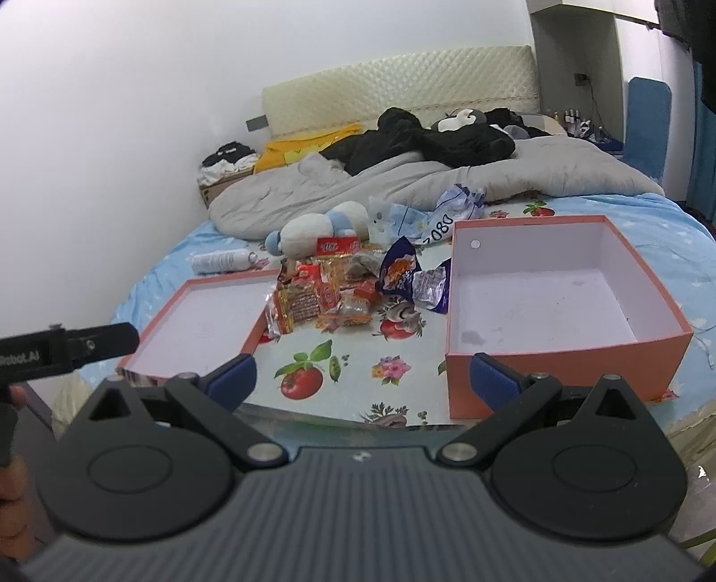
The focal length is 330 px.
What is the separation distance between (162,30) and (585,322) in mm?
2618

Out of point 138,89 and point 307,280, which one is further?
point 138,89

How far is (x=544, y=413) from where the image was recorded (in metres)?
0.07

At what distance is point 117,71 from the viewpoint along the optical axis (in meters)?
1.19

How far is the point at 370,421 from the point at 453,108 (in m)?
1.99

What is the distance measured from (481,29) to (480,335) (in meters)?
2.09

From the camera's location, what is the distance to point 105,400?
0.214 ft

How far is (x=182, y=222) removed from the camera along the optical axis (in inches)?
71.93

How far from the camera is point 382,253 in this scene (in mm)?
751

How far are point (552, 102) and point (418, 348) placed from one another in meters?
2.11

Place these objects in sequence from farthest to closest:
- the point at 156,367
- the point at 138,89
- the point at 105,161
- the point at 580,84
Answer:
the point at 580,84 > the point at 138,89 > the point at 105,161 > the point at 156,367

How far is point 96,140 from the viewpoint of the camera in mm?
1154

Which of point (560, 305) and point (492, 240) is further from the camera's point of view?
point (492, 240)

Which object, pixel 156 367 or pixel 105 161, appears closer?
pixel 156 367

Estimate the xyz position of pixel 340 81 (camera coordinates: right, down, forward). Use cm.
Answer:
(-14.5, -125.2, 184.8)

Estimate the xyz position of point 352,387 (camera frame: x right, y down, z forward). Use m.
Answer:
(-0.015, 0.159, 0.464)

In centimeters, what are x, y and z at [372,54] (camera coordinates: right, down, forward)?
(6.5, -144.5, 180.2)

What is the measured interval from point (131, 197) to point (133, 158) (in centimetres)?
22.7

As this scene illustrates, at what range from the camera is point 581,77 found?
154.4 centimetres

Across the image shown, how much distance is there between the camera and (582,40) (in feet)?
4.51

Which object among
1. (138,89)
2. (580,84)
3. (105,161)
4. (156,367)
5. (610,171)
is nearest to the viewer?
(156,367)

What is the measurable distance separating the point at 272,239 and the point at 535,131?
136.6 cm

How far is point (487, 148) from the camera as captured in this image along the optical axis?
96.2cm
